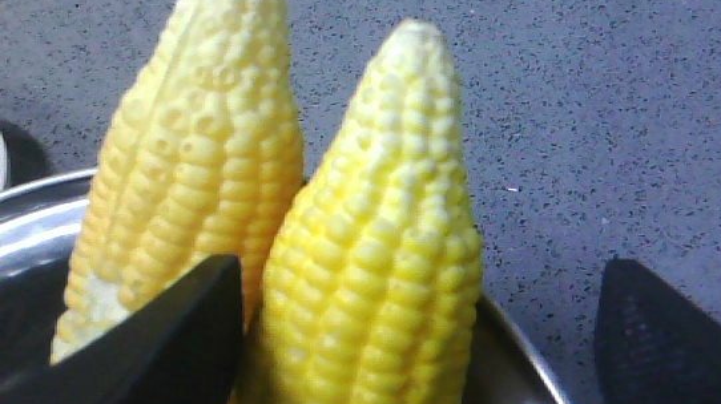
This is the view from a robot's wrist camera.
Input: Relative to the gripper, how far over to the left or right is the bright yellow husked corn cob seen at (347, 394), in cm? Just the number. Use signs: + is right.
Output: -1.3
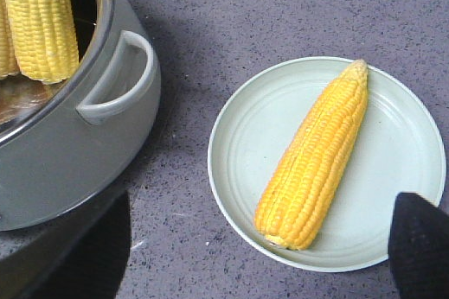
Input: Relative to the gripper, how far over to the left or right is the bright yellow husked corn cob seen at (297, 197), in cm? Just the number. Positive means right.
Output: +2.7
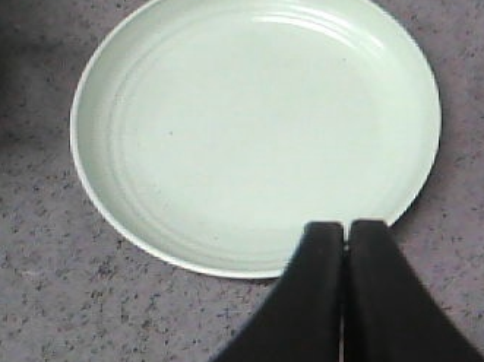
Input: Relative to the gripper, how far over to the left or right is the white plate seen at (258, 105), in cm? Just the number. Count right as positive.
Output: -4.9
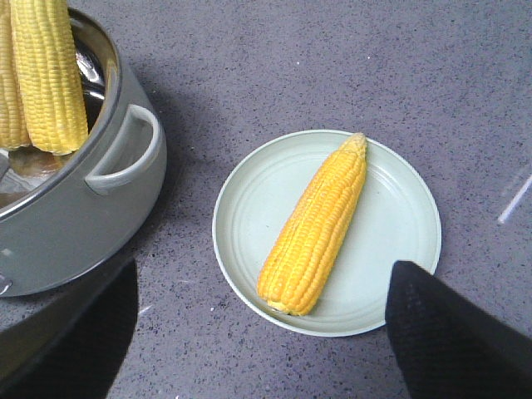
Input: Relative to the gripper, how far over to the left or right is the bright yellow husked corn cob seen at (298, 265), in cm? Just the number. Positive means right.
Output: +2.6
